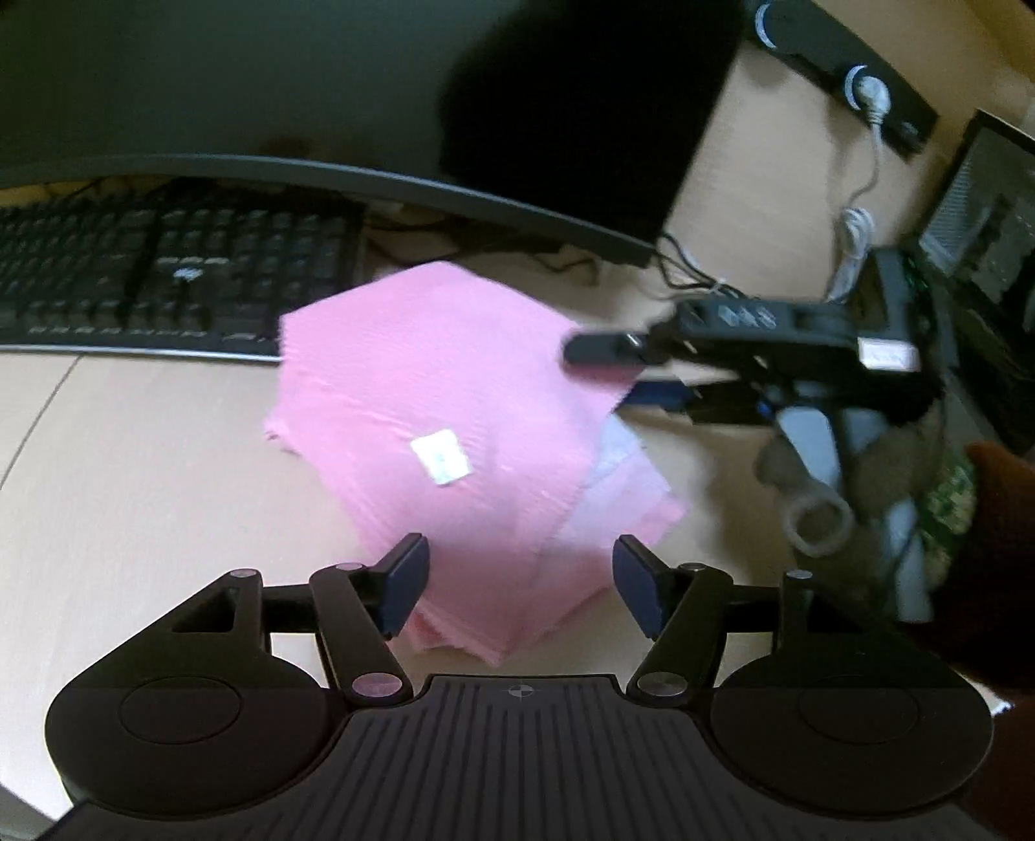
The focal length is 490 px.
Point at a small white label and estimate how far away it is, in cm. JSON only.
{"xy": [442, 458], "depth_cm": 17.9}
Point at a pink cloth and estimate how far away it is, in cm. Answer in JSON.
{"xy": [414, 414], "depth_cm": 18.6}
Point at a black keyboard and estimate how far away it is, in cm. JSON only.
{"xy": [162, 272], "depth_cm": 22.8}
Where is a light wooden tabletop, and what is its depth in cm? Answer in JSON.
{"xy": [130, 466], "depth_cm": 18.6}
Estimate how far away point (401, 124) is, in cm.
22.6
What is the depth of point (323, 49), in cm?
18.6
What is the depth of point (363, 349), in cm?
20.3
